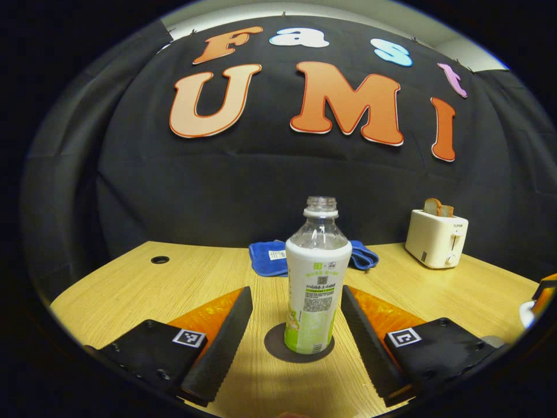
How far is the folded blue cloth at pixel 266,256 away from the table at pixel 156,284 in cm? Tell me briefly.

28.4 cm or so.

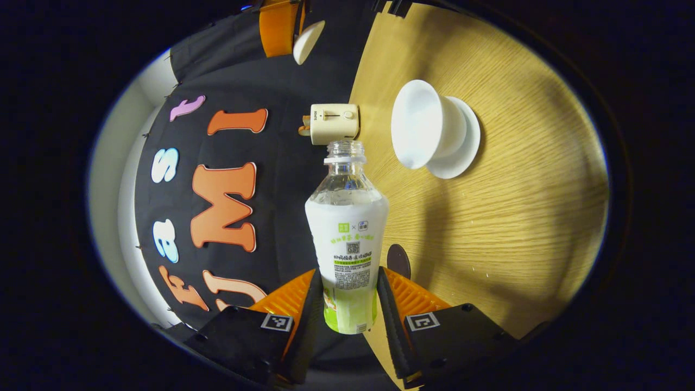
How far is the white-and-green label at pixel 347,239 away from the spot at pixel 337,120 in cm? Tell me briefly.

47.6 cm or so.

